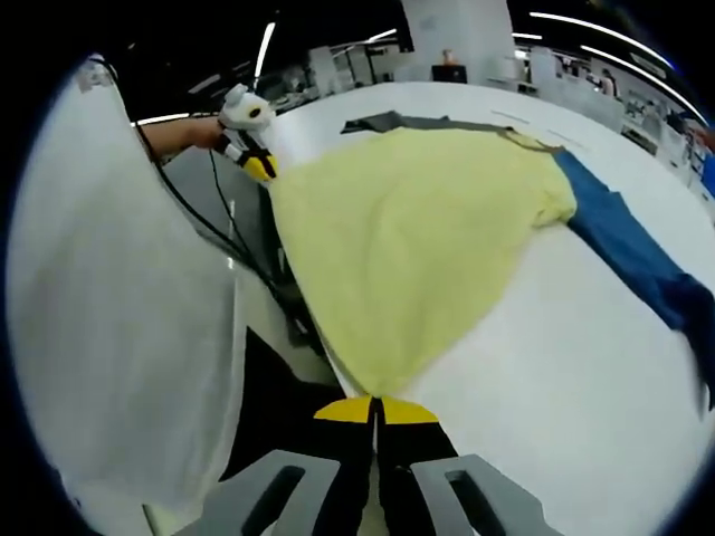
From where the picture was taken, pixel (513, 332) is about five inches away.
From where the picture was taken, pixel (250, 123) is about twelve inches away.
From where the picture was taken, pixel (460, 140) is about twelve inches away.
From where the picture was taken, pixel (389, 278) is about six inches away.
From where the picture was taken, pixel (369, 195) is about nine inches away.
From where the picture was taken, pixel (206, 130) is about ten inches away.
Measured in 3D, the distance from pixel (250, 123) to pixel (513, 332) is eighteen inches.
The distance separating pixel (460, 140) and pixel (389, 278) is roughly eleven inches.
